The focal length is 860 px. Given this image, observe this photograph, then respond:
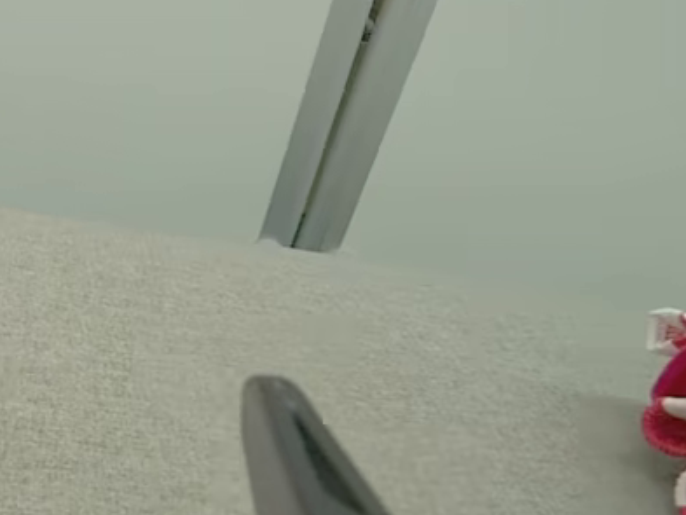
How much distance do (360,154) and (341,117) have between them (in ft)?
0.122

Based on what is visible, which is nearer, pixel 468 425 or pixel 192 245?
pixel 468 425

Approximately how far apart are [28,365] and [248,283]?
0.466 feet

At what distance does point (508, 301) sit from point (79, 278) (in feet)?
0.754

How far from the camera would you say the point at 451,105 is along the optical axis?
0.788m

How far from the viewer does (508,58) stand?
0.782m

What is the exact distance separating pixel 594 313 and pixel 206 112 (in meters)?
0.360

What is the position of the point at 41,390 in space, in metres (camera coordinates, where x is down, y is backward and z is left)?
(0.044, -0.278, 0.099)

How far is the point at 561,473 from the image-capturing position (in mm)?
338

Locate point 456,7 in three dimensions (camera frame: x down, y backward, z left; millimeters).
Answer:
(-192, -751, -79)

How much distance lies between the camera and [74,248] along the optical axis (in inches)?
15.42

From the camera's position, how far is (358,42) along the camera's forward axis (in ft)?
2.443

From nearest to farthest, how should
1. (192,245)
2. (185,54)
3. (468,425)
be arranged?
(468,425) < (192,245) < (185,54)

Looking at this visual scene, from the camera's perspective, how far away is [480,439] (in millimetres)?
342

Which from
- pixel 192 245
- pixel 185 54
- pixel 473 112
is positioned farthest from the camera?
pixel 473 112

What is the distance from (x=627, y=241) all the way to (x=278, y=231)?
1.025 ft

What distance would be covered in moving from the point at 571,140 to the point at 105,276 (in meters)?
0.549

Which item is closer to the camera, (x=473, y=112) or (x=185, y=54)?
(x=185, y=54)

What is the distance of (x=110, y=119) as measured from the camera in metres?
0.709

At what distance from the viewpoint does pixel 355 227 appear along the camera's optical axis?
821 millimetres

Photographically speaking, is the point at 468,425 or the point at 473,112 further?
the point at 473,112

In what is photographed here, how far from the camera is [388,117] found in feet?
2.559

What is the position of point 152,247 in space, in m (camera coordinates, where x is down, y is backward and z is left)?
(-0.007, -0.427, 0.091)
